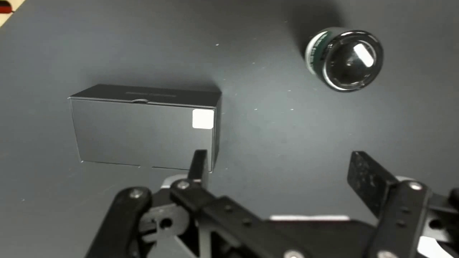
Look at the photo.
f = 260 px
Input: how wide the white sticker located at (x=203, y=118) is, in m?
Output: 0.029 m
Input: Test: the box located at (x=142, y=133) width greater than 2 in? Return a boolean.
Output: true
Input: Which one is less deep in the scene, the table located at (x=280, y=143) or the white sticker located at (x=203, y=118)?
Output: the white sticker
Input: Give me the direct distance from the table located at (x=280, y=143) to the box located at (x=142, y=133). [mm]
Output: 220 mm
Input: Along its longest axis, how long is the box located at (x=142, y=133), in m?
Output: 0.204 m
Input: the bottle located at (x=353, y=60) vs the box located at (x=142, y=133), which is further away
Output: the box
